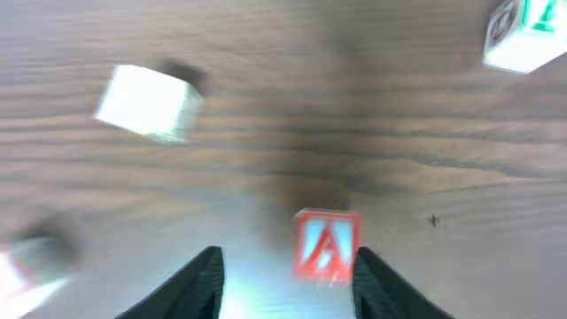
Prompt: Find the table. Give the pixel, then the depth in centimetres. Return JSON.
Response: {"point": [292, 159], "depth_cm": 17.4}

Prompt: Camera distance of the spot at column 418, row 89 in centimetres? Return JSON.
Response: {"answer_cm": 17.8}

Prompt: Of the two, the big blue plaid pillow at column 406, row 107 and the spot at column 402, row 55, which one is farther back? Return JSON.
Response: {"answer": null}

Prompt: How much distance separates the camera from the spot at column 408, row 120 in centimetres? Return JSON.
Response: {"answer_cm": 17.5}

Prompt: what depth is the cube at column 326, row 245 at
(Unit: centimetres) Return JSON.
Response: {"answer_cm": 13.6}

